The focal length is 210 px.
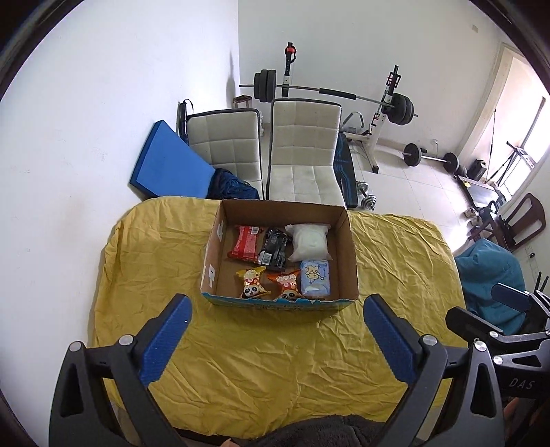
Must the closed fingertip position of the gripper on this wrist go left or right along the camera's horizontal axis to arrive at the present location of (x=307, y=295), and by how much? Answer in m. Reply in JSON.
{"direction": "right", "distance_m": 0.072}

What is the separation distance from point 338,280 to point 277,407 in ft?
1.18

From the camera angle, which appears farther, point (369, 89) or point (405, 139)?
point (405, 139)

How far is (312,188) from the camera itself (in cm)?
114.0

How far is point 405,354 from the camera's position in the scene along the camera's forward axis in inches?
2.57

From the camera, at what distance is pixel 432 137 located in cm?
193.2

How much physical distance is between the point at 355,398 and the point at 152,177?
922 millimetres

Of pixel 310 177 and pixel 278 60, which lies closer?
pixel 310 177

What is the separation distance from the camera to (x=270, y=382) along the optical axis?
15.64 inches

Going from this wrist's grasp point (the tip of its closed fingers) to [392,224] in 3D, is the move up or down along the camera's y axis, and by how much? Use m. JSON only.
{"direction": "up", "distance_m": 0.067}

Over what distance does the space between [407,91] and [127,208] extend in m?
2.56

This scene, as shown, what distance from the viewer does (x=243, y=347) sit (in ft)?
1.43

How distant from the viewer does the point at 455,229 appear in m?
1.58

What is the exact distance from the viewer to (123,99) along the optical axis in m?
0.44

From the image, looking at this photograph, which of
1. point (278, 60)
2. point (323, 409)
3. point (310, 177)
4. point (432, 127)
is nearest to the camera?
point (323, 409)

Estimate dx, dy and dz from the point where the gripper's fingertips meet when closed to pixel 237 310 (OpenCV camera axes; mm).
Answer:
(-94, 150, 352)

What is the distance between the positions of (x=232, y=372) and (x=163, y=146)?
78.4cm

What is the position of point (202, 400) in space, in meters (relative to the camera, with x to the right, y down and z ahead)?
(-0.171, 0.385, 0.353)

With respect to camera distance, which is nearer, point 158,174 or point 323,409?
point 323,409

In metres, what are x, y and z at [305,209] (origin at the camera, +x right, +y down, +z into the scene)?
(0.075, -0.063, 0.543)

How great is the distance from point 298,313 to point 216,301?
0.20m

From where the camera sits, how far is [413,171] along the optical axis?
200.0 centimetres

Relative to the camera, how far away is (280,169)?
1.21m

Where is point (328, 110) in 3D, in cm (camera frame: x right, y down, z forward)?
(27.8, -66.5, 97.0)

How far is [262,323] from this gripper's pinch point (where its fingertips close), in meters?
0.39

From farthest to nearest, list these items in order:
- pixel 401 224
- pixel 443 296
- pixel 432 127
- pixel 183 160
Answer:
pixel 432 127
pixel 183 160
pixel 401 224
pixel 443 296

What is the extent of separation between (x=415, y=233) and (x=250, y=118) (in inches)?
33.57
